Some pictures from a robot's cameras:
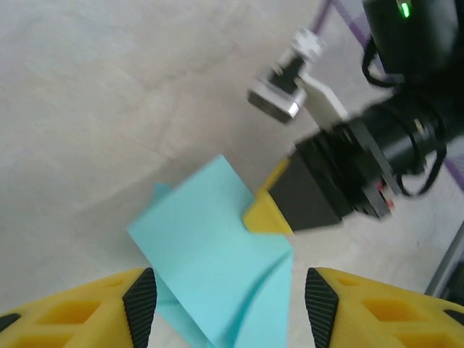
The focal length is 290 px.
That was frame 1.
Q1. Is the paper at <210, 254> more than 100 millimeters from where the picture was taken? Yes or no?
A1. yes

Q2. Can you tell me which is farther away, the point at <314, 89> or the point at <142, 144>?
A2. point at <142, 144>

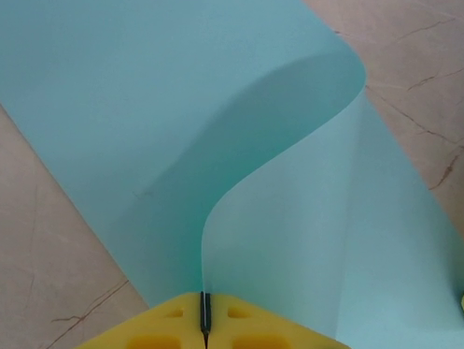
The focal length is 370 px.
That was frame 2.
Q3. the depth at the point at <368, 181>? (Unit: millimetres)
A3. 122

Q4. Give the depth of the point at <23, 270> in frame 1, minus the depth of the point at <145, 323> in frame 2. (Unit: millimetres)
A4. 109

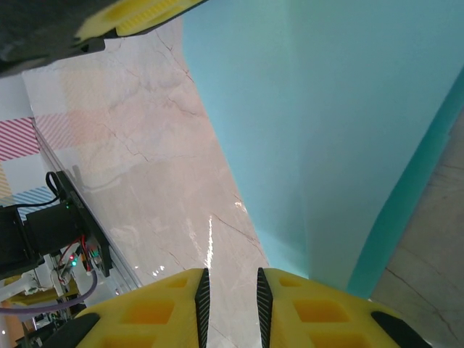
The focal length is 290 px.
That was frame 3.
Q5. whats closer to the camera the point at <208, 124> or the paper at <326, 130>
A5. paper at <326, 130>

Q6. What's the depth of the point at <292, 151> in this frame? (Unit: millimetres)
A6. 90

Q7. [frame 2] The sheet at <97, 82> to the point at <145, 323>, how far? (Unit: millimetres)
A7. 68

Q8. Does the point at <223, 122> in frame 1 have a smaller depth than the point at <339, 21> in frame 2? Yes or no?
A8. no

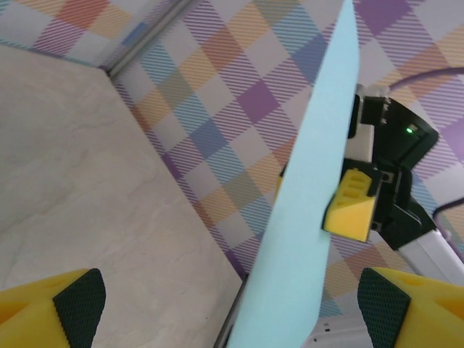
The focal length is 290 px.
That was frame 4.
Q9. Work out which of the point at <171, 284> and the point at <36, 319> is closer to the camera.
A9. point at <36, 319>

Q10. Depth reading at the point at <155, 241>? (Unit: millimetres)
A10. 585

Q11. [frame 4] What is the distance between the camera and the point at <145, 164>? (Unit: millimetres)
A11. 710

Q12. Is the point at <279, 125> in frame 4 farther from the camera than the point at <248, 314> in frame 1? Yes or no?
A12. yes

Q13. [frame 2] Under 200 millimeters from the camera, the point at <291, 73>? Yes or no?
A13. yes

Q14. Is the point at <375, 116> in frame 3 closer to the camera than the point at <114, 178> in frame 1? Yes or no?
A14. yes

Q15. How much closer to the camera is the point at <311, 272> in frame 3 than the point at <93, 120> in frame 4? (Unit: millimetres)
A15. 538

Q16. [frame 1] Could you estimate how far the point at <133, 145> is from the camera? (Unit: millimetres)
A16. 251

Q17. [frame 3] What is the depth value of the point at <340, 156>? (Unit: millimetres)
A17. 77

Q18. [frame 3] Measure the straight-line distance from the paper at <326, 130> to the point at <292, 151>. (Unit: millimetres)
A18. 14

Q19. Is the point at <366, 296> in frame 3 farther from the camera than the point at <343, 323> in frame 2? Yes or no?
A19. no

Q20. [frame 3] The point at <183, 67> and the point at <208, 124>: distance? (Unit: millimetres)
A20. 27

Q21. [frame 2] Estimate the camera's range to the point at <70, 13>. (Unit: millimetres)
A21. 103

